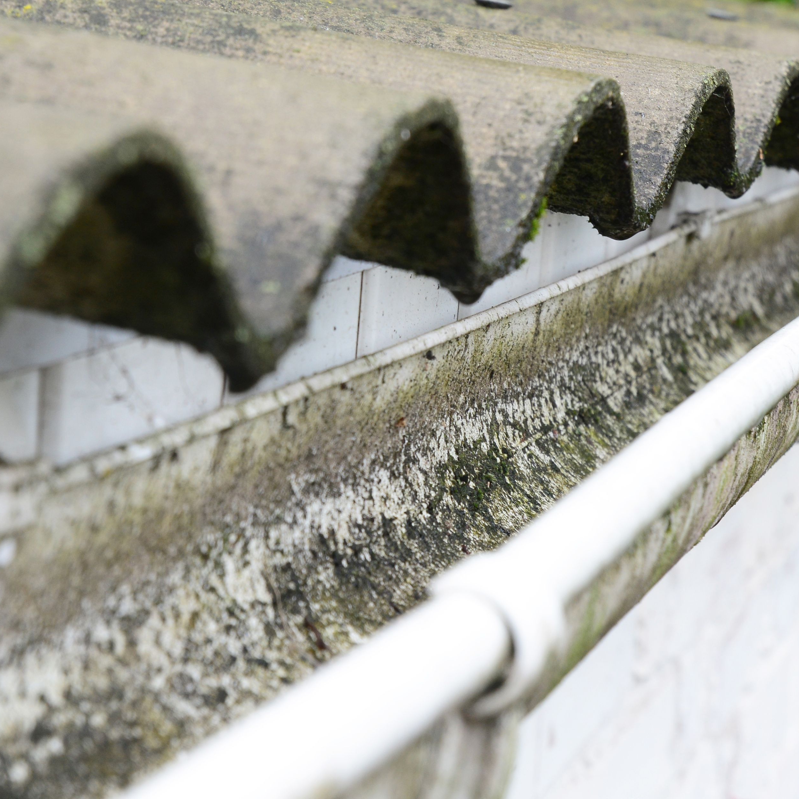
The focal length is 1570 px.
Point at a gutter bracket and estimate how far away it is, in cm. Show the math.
Pixel: (516, 613)
Edge pixels: (489, 553), (528, 690)
Span in the image = sqrt((528 - 489)^2 + (690 - 553)^2) = 142 px
Actual span ≈ 3.5 cm
Depth = focal length * actual span / span in the image = 1570 * 3.5 / 142 = 38.7 cm
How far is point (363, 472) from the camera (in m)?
0.501
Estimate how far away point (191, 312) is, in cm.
35.3
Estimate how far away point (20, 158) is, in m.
0.309
